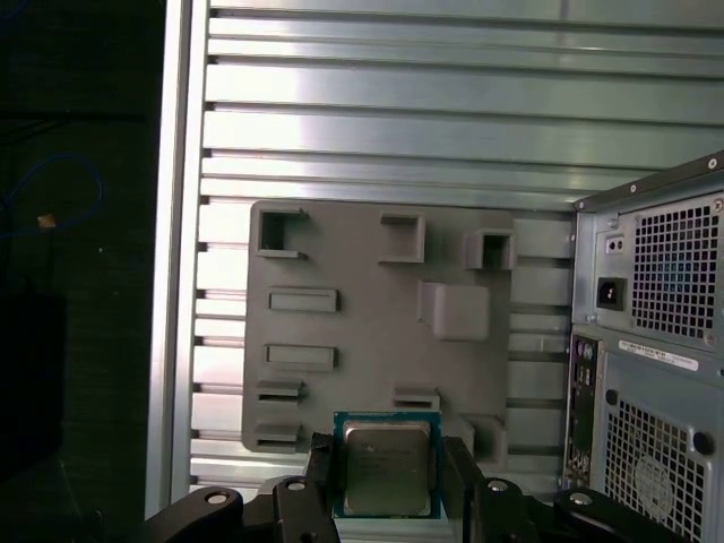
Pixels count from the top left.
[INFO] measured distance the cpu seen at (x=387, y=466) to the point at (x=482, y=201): 0.27 metres
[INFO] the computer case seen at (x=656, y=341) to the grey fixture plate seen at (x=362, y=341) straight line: 0.21 metres
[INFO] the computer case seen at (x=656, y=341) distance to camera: 0.26 metres
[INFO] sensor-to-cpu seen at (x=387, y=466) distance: 0.15 metres
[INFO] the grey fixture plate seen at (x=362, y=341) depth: 0.37 metres
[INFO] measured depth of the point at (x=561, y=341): 0.38 metres
